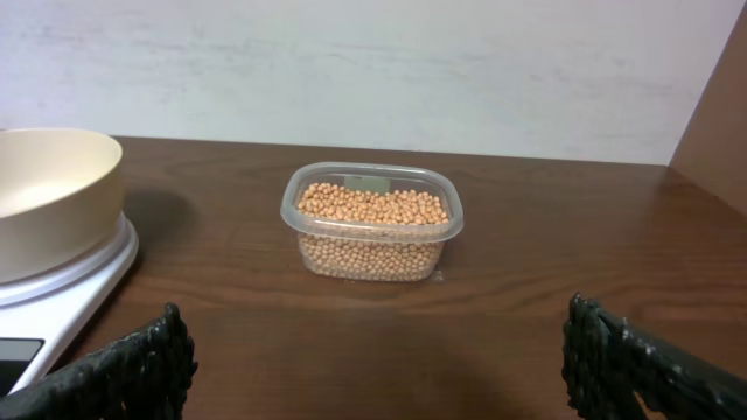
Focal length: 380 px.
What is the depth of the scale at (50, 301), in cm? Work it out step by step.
Physical span ~ 5.0 cm
Edges: (26, 278), (84, 323)
Apparent span = sqrt((84 - 26)**2 + (323 - 278)**2) = 73 px
Depth = focal length * physical span / apparent span = 380 * 5.0 / 73 = 26.0 cm
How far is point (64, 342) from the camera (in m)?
0.256
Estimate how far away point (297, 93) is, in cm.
56.4
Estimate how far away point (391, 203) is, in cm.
36.8
